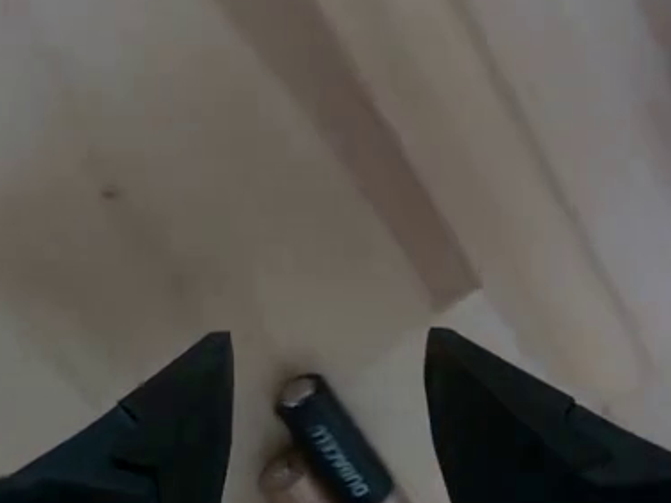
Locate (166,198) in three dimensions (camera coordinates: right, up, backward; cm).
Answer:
(-3.5, 1.1, -11.9)

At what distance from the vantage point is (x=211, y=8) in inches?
4.45

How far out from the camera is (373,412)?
0.142m

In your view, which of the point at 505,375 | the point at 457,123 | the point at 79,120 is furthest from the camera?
the point at 457,123

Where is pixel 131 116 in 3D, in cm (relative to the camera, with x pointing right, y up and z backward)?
(-4.1, 2.7, -11.3)

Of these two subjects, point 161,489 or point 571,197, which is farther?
point 571,197

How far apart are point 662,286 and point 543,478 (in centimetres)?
10.4

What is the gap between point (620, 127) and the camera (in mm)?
141

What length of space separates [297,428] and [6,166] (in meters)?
0.084

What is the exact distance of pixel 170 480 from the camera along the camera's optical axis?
63mm

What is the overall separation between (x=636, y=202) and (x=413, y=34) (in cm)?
6.8

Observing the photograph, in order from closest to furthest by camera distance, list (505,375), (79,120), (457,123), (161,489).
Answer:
(161,489) < (505,375) < (79,120) < (457,123)

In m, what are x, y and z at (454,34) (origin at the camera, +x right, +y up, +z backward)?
(0.024, 0.046, -0.127)

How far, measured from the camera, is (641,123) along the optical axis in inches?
5.61

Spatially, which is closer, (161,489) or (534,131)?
(161,489)

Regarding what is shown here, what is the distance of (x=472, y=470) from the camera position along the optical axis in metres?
0.086

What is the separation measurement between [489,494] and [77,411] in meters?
0.089

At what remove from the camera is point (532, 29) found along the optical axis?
0.131 m

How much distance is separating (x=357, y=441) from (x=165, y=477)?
0.082 metres

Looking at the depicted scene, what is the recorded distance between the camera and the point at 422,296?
13.8 cm

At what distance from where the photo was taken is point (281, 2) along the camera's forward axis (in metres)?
0.116

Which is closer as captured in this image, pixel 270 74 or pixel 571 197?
pixel 270 74

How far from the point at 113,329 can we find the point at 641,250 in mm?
126
